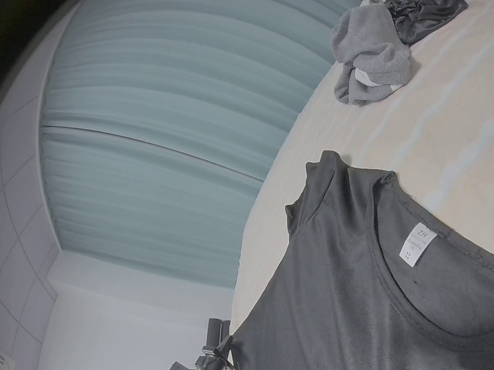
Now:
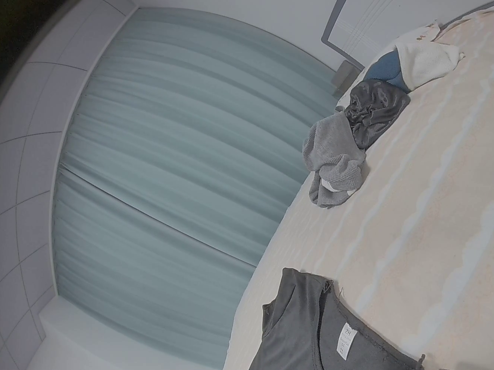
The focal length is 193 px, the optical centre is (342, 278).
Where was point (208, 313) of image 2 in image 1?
[218, 234]
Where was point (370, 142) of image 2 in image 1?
[417, 38]
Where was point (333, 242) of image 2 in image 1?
[374, 142]
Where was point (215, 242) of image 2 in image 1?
[219, 159]
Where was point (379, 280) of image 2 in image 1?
[450, 186]
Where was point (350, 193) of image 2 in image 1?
[394, 88]
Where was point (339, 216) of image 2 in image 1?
[381, 113]
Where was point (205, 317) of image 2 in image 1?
[215, 238]
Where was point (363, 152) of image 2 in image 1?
[407, 47]
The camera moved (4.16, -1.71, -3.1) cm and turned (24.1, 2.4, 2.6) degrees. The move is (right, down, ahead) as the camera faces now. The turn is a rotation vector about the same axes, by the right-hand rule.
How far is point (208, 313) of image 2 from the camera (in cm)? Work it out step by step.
Match in image 1: (218, 234)
Lens distortion: too large to triangulate
Depth by eye: about 173.2 cm
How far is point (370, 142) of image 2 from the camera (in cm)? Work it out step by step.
Match in image 1: (417, 38)
Lens distortion: too large to triangulate
Depth by eye: about 36.6 cm
